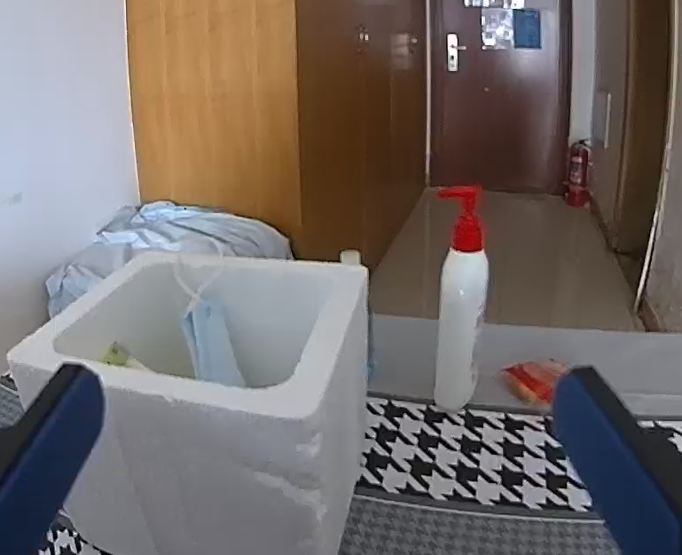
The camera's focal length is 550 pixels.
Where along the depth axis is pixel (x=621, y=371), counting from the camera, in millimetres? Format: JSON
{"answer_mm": 507}
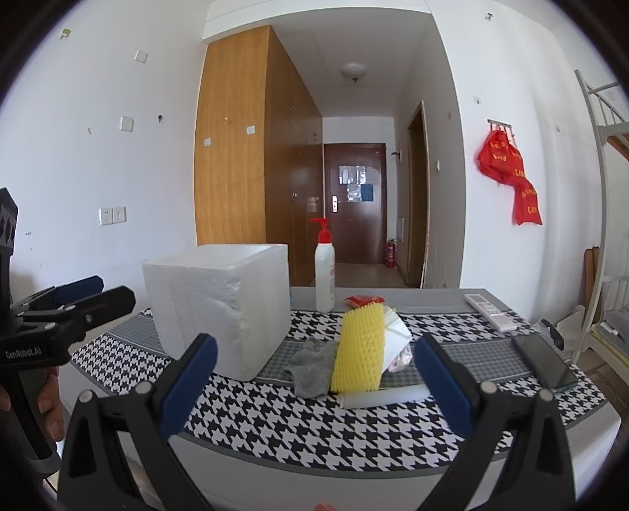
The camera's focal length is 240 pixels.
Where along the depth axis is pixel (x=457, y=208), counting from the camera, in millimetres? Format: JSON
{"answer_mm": 1322}
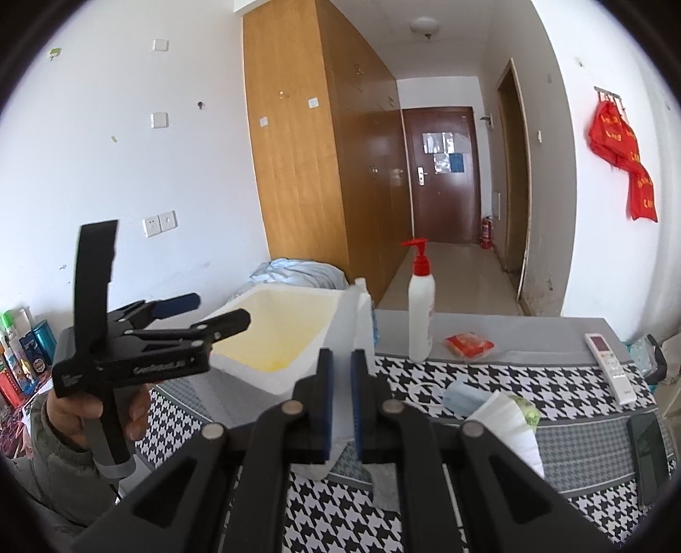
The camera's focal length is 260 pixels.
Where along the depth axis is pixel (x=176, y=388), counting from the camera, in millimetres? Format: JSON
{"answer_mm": 400}
